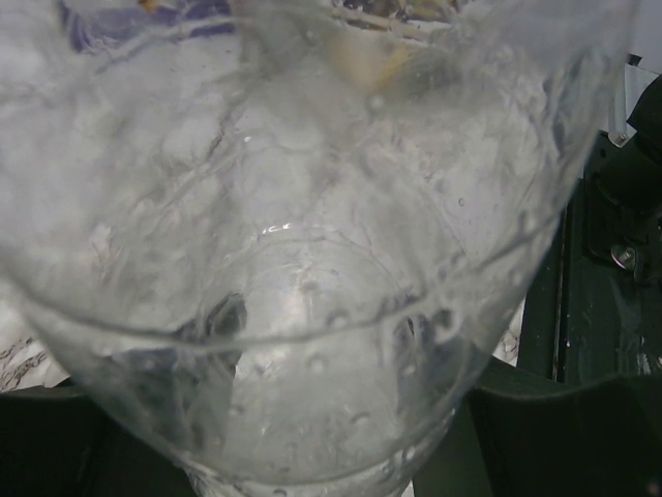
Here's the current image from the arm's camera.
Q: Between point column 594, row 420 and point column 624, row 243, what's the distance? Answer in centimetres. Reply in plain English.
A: Taking depth into account, point column 594, row 420 and point column 624, row 243 are 42.5 centimetres apart.
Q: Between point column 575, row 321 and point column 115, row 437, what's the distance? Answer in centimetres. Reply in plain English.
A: Taking depth into account, point column 575, row 321 and point column 115, row 437 are 36.3 centimetres apart.
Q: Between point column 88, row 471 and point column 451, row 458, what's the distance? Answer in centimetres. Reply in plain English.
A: Taking depth into account, point column 88, row 471 and point column 451, row 458 are 6.0 centimetres apart.
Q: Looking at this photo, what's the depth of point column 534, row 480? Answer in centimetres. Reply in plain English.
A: The z-distance from the camera to point column 534, row 480 is 5.0 centimetres.
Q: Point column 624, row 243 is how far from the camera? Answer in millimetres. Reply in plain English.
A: From the viewpoint of this photo, point column 624, row 243 is 380 millimetres away.
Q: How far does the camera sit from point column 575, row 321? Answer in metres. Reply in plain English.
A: The depth of point column 575, row 321 is 0.336 metres.
